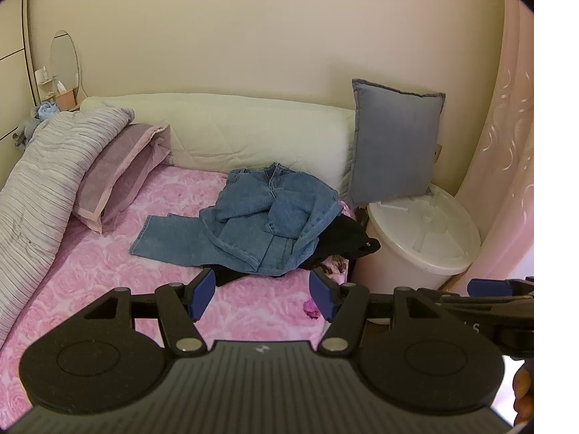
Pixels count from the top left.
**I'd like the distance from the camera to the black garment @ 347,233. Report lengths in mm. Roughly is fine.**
Approx. 637mm

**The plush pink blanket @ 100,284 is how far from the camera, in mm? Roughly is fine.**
Approx. 572mm

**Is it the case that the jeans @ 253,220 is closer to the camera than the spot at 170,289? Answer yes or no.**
No

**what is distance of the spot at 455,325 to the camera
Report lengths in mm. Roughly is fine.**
Approx. 61mm

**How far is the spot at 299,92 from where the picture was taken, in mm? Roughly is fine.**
Approx. 869mm

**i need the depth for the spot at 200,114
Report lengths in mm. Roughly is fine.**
Approx. 845mm

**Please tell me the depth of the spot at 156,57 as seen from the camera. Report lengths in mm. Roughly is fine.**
Approx. 881mm

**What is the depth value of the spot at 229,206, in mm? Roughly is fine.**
Approx. 692mm

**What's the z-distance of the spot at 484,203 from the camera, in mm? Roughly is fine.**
Approx. 701mm

